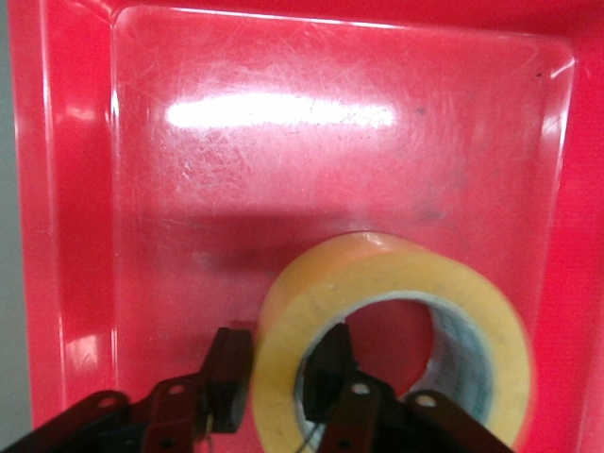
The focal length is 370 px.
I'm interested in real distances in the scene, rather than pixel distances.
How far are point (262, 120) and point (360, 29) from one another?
0.197ft

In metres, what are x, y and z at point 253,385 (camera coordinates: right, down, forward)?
(-0.018, 0.056, 0.130)

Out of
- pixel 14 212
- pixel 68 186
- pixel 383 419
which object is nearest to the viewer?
pixel 383 419

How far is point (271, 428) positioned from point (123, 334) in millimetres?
94

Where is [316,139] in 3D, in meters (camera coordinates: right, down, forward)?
(0.006, -0.042, 0.171)

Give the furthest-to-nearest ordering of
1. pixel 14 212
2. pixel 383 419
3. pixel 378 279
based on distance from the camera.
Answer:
pixel 14 212 → pixel 378 279 → pixel 383 419

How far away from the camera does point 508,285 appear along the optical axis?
0.19 meters

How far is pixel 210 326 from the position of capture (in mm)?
182

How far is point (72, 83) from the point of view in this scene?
147 mm

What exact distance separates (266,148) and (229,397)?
0.11 metres

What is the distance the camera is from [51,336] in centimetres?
15.2

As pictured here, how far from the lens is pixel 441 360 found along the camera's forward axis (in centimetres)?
17.8

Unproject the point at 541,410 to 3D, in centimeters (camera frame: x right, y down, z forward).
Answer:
(12.4, 9.6, 19.0)

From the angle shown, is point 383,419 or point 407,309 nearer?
point 383,419

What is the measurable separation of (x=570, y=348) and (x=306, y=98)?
176 millimetres

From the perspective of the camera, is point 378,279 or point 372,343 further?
point 372,343

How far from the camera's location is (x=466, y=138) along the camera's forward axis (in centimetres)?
17.5

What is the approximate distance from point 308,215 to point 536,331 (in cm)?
13.5

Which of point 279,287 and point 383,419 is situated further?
point 279,287

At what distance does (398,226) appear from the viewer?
0.18 metres

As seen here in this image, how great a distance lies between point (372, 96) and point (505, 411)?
14.3 centimetres

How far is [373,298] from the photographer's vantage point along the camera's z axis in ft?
0.42

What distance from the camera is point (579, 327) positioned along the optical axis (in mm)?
173
